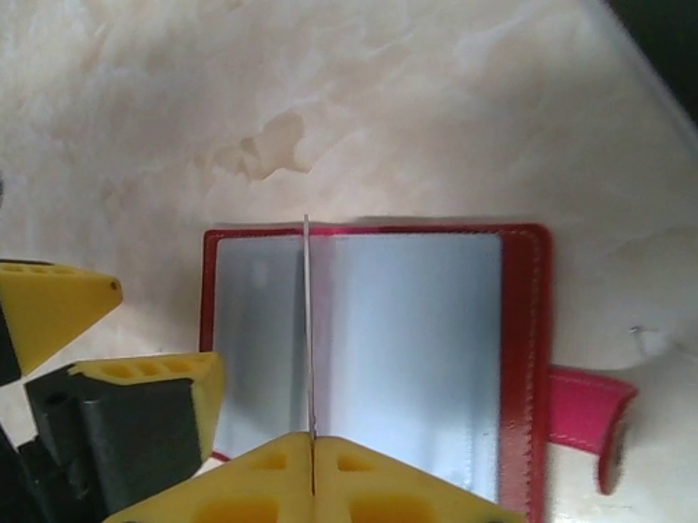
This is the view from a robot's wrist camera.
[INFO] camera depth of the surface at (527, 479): 6.4 inches
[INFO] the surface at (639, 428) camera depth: 5.8 inches
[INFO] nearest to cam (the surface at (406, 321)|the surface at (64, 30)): The surface at (406, 321)
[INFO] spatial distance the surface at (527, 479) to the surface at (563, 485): 0.4 inches
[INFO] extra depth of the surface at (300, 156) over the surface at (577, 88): 2.6 inches
